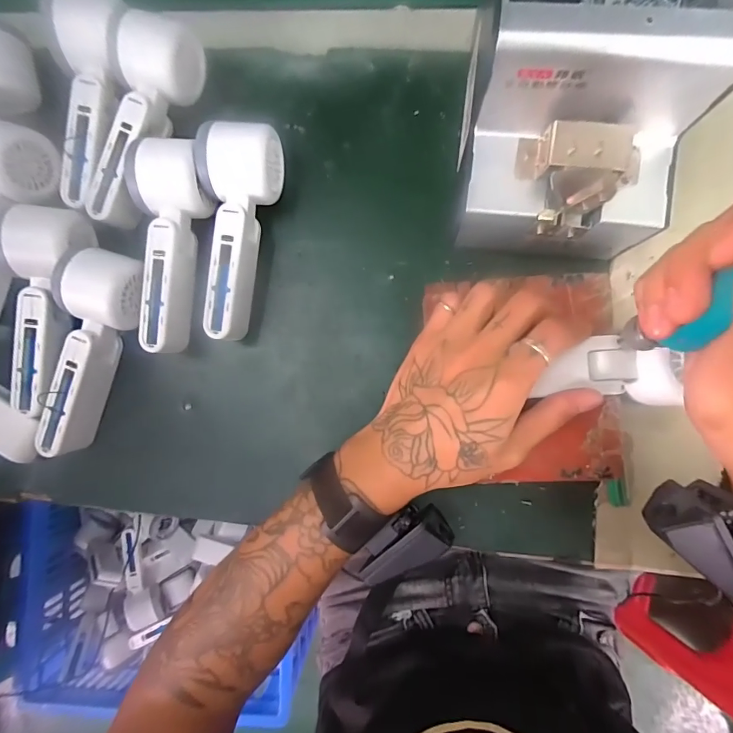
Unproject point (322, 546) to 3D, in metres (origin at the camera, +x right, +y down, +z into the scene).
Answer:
(-0.029, 0.116, 0.277)

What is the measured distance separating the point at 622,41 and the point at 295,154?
243mm

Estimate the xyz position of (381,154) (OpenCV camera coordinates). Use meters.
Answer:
(0.013, -0.180, 0.362)

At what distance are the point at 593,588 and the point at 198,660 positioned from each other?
39.0cm

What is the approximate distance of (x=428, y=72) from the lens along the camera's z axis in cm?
35.1

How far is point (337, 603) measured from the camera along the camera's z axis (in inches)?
18.91

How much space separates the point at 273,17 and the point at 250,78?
0.052 metres

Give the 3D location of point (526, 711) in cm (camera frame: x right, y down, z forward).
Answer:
(12.2, 26.4, 32.8)

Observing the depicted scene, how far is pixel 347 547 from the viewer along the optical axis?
27.9 cm

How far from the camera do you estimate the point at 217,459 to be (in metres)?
0.362

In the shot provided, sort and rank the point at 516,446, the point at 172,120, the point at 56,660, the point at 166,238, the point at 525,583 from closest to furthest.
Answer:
the point at 516,446 → the point at 166,238 → the point at 172,120 → the point at 525,583 → the point at 56,660

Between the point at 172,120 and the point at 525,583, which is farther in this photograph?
the point at 525,583

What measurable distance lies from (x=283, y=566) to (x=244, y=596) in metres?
0.034

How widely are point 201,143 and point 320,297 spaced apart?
141 millimetres

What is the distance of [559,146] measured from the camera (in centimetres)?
24.5

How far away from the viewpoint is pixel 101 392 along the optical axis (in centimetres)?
35.2

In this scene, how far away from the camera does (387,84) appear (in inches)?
14.03

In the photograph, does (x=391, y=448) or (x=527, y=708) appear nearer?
(x=391, y=448)

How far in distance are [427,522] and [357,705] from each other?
0.728 ft

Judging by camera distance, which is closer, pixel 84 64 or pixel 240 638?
pixel 240 638

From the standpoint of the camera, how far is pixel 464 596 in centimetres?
42.6

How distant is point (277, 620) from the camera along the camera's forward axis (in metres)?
0.286

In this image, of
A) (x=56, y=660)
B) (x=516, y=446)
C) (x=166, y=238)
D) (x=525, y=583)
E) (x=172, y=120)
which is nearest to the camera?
(x=516, y=446)
